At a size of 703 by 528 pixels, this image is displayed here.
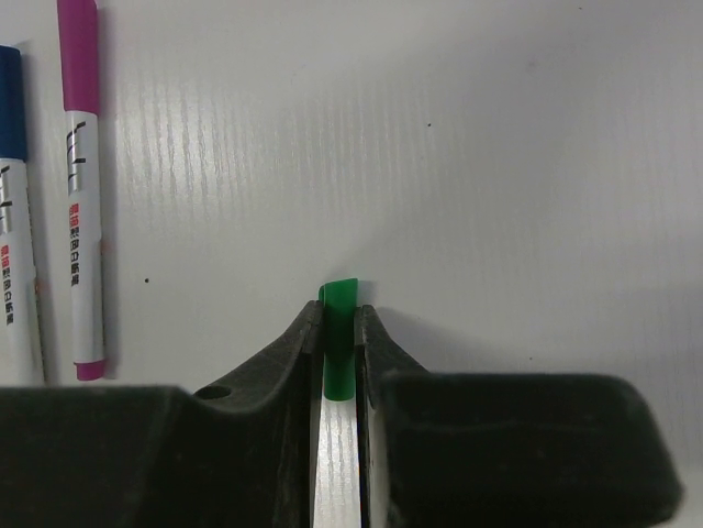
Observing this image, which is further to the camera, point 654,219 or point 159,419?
point 654,219

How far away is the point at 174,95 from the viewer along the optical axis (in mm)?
157

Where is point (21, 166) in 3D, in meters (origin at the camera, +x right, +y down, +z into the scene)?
(-0.129, -0.036, 0.163)

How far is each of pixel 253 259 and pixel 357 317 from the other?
49mm

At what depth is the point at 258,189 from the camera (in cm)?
15.5

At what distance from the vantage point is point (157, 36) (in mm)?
157

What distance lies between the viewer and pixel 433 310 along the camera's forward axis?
14.9cm

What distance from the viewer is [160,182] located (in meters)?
0.160

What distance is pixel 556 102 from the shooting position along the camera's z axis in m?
0.139

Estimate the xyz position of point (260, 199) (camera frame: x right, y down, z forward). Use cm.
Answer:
(-3.5, -2.2, 15.5)

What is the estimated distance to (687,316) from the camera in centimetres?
13.8

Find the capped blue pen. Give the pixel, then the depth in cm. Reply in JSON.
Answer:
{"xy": [12, 220], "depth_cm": 16.1}

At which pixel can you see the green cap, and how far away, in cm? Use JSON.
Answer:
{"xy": [338, 342], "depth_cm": 14.4}

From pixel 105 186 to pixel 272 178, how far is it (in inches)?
2.62

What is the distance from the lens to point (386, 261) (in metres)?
0.150

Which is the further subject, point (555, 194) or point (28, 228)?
point (28, 228)

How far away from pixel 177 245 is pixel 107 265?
0.031 meters

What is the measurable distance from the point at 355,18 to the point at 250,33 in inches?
1.48
